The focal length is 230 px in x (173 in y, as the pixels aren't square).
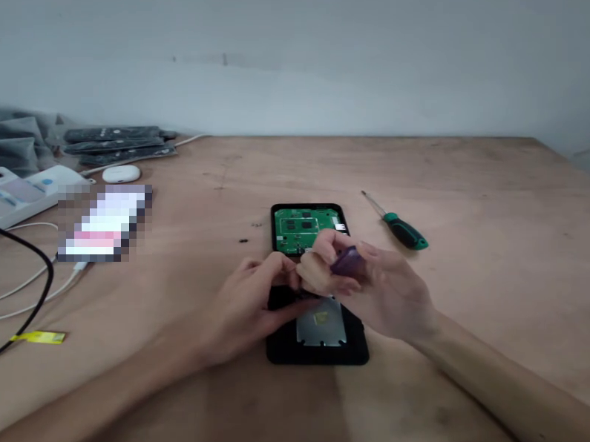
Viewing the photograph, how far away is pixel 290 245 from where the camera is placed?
33.0 centimetres

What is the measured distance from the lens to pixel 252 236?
1.127 feet

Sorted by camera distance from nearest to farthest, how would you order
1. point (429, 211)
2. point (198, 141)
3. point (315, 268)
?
1. point (315, 268)
2. point (429, 211)
3. point (198, 141)

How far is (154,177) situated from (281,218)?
257mm

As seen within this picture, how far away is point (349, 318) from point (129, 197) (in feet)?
1.243

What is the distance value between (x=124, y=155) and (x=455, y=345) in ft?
1.822

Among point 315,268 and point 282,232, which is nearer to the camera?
point 315,268

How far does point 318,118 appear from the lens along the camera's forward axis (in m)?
0.474

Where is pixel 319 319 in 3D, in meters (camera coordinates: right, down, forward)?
(0.026, 0.143, 0.270)

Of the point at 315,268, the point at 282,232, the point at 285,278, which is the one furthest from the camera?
the point at 282,232

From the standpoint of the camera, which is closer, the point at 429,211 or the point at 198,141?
the point at 429,211

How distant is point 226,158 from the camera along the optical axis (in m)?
0.448

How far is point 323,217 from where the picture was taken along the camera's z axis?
1.213 feet

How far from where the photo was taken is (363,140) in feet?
1.760

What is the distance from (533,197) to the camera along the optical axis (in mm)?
468

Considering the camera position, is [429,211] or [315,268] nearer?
[315,268]

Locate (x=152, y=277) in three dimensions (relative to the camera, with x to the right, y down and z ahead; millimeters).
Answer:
(-184, 97, 286)

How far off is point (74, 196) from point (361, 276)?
0.443m

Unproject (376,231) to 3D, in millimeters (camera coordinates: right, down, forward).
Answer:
(123, 20, 375)

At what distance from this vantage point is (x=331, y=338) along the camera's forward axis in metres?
0.265

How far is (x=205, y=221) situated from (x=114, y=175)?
0.206 meters

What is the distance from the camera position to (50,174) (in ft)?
1.130

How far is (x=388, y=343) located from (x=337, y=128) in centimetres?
49.6
